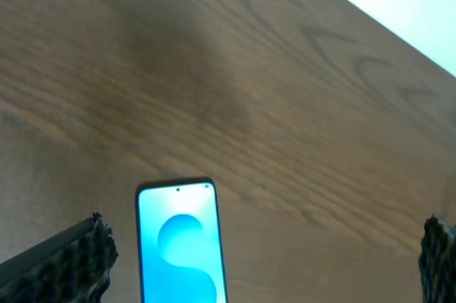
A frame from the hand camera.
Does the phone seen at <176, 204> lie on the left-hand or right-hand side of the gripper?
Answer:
left
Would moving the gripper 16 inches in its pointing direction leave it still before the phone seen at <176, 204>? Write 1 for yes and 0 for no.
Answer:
0
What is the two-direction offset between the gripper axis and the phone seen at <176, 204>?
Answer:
left: 3.4 inches and down: 5.5 inches
